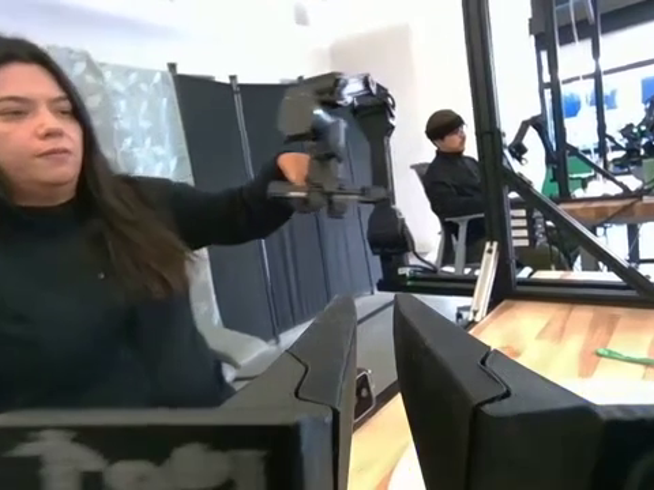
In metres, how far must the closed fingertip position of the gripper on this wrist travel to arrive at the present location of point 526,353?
0.54

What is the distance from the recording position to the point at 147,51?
2622mm

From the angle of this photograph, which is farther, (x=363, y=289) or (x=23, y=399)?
(x=363, y=289)

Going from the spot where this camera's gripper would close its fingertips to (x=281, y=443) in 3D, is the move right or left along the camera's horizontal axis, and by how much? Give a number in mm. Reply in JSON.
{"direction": "left", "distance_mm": 18}

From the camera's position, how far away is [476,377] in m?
0.07

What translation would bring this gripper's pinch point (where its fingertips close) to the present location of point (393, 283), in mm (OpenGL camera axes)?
(130, -66, -848)

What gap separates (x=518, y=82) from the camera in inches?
137.73

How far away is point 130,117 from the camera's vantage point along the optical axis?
2.07m

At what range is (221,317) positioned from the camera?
268.8 cm

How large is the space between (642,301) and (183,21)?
2.97m

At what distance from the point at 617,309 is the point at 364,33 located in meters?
3.52

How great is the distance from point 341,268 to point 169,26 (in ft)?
6.74

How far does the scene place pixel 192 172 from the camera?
2.44 metres

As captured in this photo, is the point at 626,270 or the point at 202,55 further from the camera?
the point at 202,55

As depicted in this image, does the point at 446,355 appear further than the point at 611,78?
No

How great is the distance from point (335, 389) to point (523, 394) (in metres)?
0.03

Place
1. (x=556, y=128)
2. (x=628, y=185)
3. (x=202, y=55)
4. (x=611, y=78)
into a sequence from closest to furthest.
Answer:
(x=628, y=185) < (x=556, y=128) < (x=202, y=55) < (x=611, y=78)

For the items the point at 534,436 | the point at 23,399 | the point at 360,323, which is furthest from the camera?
the point at 360,323

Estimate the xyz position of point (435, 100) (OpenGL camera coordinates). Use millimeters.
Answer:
(891, 1189, -3590)

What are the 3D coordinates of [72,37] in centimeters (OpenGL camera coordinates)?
(-134.6, 110.3, -236.5)

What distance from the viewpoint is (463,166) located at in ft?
6.89

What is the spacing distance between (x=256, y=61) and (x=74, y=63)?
4.951 ft

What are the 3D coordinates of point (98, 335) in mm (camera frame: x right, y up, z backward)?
(-295, -117, -582)

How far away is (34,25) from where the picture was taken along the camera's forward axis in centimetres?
225.1

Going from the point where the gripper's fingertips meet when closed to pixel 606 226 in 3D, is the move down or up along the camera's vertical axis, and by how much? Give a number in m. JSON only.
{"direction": "up", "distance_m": 0.083}

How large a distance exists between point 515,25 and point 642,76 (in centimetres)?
106.3

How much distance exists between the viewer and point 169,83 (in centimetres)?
231.3
